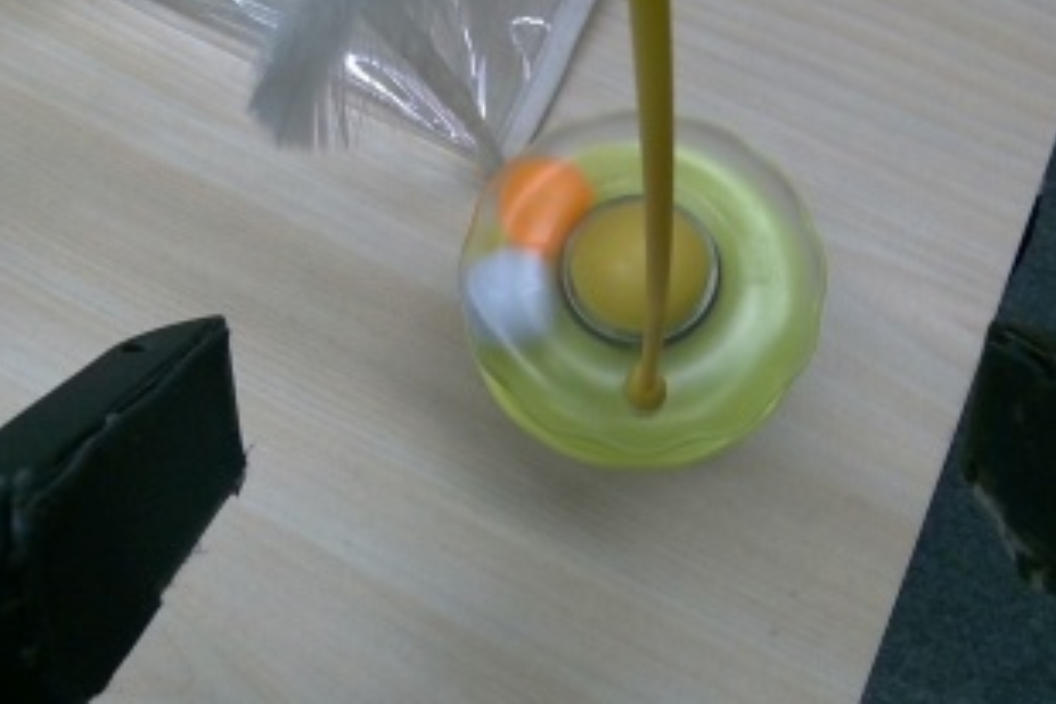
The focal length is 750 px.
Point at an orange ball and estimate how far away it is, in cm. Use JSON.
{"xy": [545, 196], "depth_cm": 17.9}
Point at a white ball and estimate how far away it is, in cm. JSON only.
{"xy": [510, 292], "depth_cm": 17.5}
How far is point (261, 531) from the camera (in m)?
0.210
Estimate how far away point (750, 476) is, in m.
0.213
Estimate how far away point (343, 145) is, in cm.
23.9
